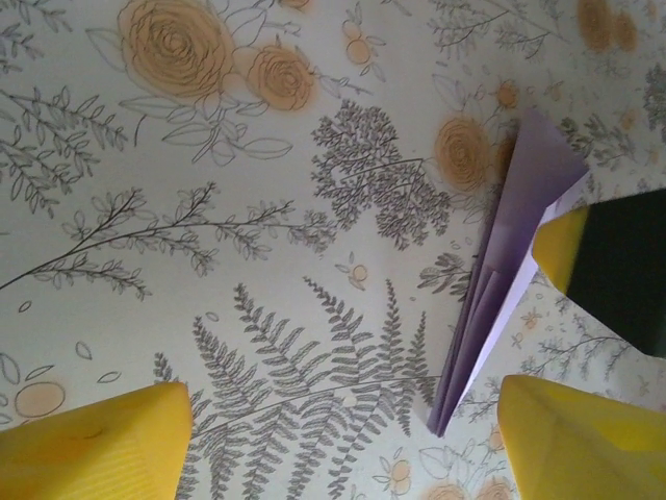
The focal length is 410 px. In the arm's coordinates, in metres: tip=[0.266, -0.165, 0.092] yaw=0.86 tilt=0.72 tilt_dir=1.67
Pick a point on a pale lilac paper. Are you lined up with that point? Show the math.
Pale lilac paper: pixel (544, 171)
Going straight down, the gripper lands at: (242, 347)
Offset right in the picture ~ 0.183 m
Offset up in the picture ~ 0.089 m
Picture right, in the arm's axes = (cos(yaw), sin(yaw)) = (cos(0.86), sin(0.86)) = (0.652, 0.758)
Picture up, in the arm's axes = (-sin(yaw), cos(yaw)) = (-0.758, 0.652)
Move = offset right * picture right + offset up * picture up = 0.183 * (0.652, 0.758) + 0.089 * (-0.758, 0.652) = (0.052, 0.197) m
New position = tip + move = (0.266, -0.165) + (0.052, 0.197) = (0.318, 0.032) m
Length of the move = sqrt(0.052**2 + 0.197**2) = 0.204 m
Lined up (within 0.02 m)? 0.204 >= 0.02, so no
